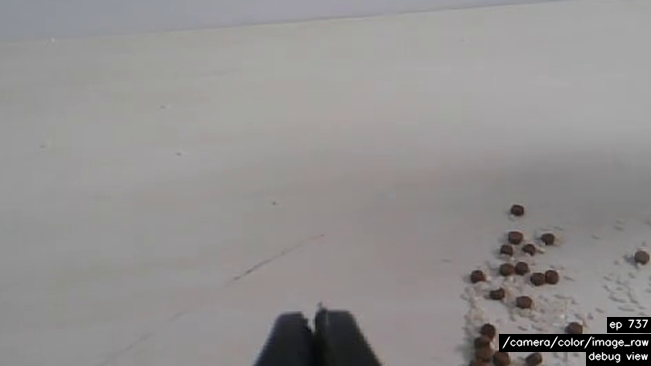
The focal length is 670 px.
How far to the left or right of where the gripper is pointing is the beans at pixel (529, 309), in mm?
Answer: right: 114
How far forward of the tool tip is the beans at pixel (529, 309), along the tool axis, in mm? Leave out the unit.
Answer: 205
